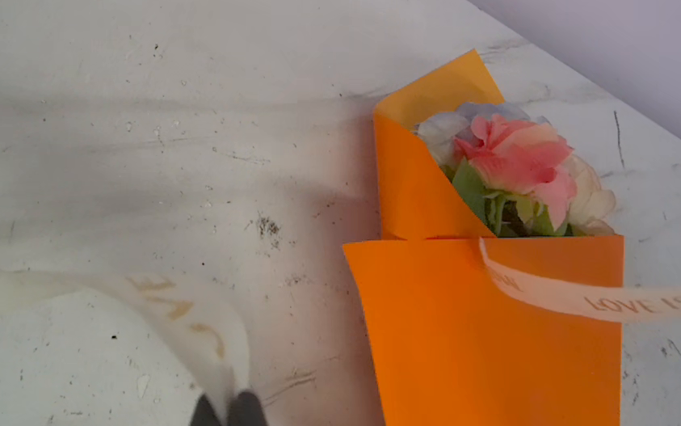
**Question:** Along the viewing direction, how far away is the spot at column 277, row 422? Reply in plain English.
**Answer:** Seen from the camera, the spot at column 277, row 422 lies at a depth of 34.8 cm.

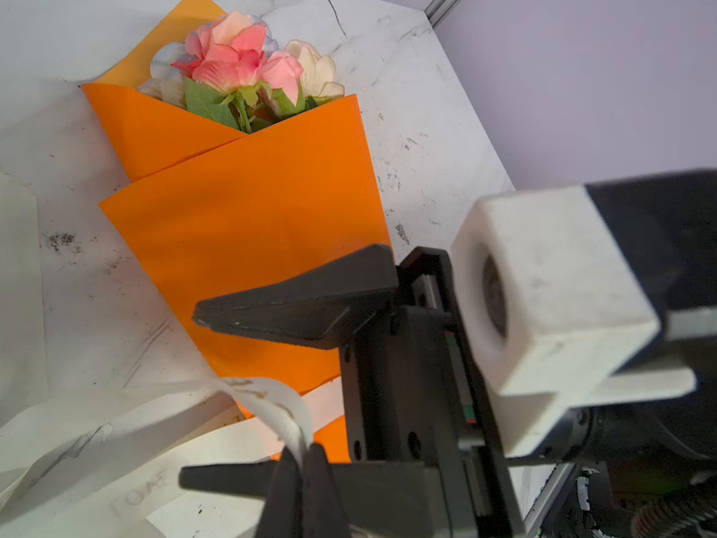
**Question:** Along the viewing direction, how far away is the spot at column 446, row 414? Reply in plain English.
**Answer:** Seen from the camera, the spot at column 446, row 414 lies at a depth of 12.8 cm.

